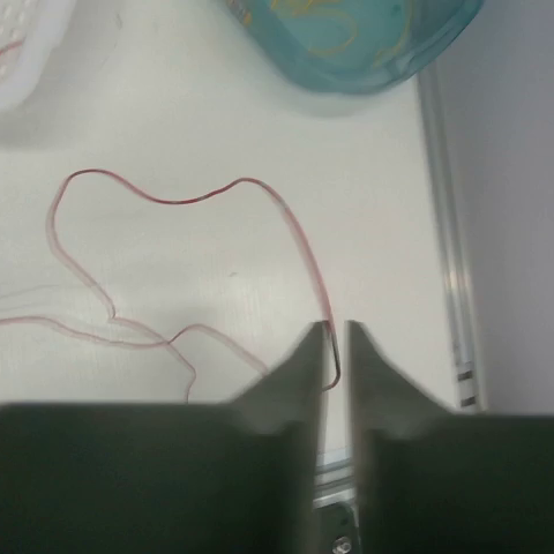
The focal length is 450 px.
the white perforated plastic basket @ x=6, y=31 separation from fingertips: 0.40 meters
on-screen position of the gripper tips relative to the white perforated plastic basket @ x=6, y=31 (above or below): below
